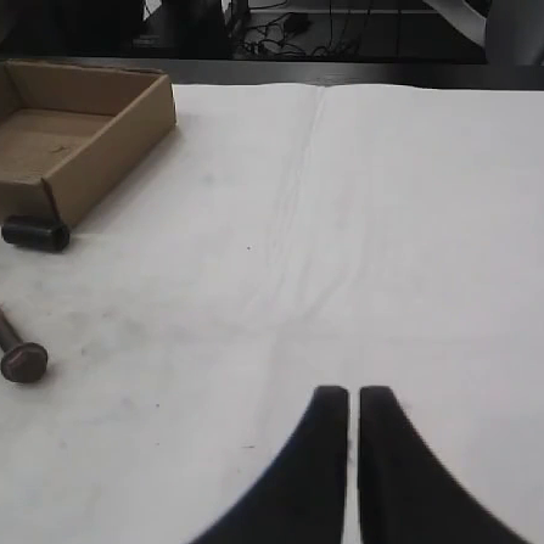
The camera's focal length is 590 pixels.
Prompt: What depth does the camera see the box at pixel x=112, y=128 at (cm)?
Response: 40 cm or so.

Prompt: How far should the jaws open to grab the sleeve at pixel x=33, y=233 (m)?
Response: It's about 0.02 m across.

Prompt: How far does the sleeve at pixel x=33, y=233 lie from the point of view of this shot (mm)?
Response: Close to 352 mm.

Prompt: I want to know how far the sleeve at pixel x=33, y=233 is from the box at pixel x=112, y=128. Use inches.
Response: About 4 in, straight-line.

